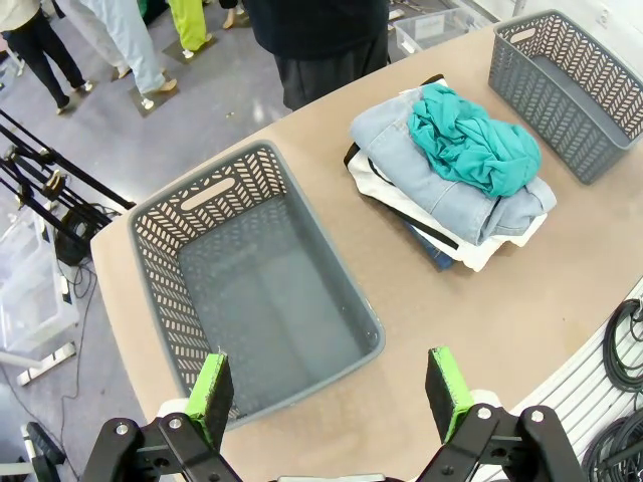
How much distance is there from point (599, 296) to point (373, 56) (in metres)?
0.749

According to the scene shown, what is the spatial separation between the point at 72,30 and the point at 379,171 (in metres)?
4.220

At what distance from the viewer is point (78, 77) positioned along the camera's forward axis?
83.66 inches

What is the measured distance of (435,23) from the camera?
5.979 ft

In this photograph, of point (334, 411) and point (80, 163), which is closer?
point (334, 411)

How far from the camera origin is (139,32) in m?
1.533

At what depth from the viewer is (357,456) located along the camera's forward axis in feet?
1.349

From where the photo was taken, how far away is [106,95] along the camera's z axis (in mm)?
2134

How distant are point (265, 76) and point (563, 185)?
1.808 meters

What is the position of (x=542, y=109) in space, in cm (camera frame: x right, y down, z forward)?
(37.3, -22.3, 50.5)

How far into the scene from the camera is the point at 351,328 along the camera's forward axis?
47.1 cm

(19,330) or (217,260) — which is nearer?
(217,260)

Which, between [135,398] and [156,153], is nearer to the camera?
[135,398]

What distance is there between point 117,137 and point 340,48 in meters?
1.763

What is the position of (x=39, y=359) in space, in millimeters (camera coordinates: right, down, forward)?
(-1490, 625, 1437)

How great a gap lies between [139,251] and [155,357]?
0.178 m

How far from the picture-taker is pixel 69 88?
2291 millimetres

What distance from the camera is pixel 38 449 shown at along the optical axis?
120.4 centimetres

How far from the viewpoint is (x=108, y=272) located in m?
0.558

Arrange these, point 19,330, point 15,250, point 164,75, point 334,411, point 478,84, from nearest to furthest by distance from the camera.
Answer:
1. point 334,411
2. point 478,84
3. point 19,330
4. point 15,250
5. point 164,75

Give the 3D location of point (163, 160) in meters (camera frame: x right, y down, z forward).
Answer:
(-0.836, -0.435, 1.775)

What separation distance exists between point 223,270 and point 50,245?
1618 mm

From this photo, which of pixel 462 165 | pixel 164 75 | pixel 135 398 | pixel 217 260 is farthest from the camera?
pixel 164 75
